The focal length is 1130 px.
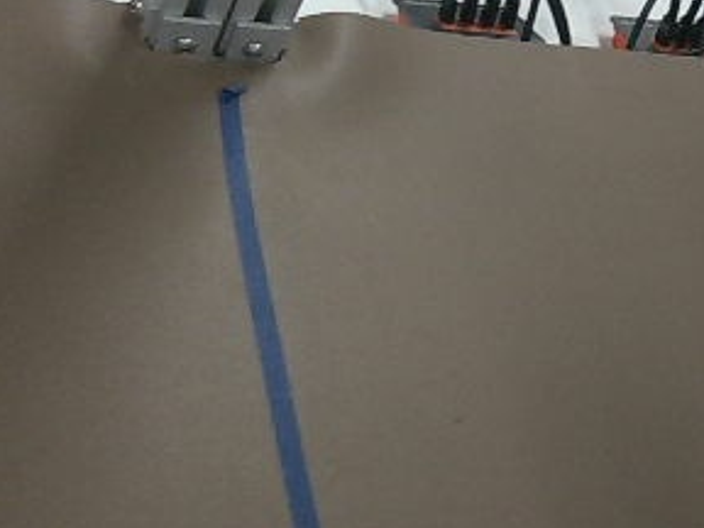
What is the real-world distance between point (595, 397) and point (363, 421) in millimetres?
116

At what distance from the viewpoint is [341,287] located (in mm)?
498

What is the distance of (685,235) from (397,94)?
17.2 centimetres

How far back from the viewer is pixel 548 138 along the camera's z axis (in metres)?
0.594

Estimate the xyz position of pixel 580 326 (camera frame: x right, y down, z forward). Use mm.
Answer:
(108, 30, 535)

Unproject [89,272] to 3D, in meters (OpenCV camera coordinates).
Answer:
(-0.102, 0.003, 0.459)

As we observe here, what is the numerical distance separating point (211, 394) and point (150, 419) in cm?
2.5

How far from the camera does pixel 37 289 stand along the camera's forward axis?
0.448 meters

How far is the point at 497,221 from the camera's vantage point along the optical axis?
550 mm

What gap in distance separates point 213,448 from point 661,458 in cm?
20.5

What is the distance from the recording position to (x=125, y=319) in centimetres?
45.4

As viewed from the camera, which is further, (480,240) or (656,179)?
(656,179)

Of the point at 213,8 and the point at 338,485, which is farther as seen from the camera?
the point at 213,8

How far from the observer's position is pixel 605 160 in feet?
1.970

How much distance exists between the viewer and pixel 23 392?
0.426 meters

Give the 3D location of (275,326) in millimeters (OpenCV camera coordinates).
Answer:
(-31, 25, 476)

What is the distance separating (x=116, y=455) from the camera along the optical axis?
0.427 m

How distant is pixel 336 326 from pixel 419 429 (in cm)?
5.5

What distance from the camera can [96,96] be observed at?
1.649 feet

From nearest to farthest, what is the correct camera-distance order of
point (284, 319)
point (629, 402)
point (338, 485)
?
point (338, 485), point (284, 319), point (629, 402)

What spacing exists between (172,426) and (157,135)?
134 mm

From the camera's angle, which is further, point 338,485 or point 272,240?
point 272,240

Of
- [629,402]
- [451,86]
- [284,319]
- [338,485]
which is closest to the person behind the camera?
[338,485]
